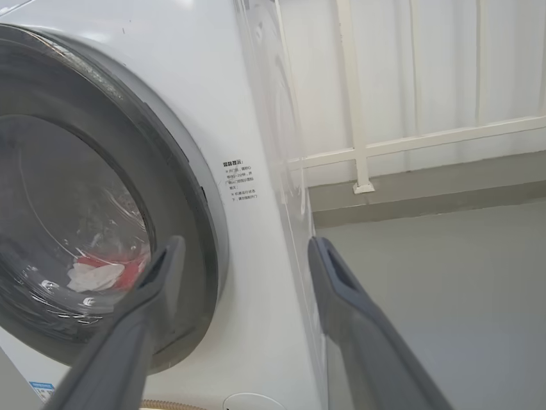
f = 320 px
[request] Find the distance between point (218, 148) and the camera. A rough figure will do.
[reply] 0.31 meters.
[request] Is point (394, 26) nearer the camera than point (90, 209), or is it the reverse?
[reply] Point (90, 209).
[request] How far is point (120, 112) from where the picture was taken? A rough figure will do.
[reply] 0.26 meters.
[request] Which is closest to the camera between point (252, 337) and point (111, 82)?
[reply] Point (111, 82).
